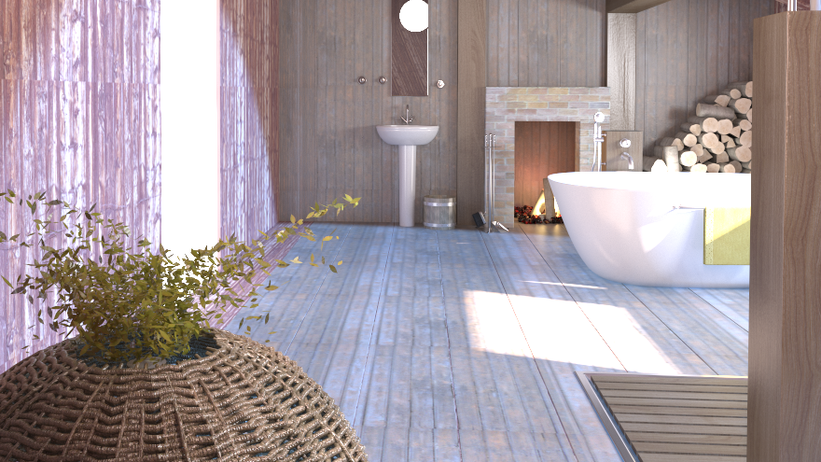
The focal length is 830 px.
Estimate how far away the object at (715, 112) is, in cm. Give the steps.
Endpoints: (695, 109), (735, 114)
Actual size ≈ 35.2 cm
Size in pixels = sqrt((735 - 695)^2 + (114 - 109)^2) = 40 px
Distance from the camera = focal length * actual size / size in pixels = 830 * 35.2 / 40 = 730.4 cm
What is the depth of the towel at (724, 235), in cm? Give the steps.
Endpoints: (727, 207), (727, 264)
Actual size ≈ 34.9 cm
Size in pixels = 264 - 207 = 57 px
Distance from the camera = focal length * actual size / size in pixels = 830 * 34.9 / 57 = 508.2 cm
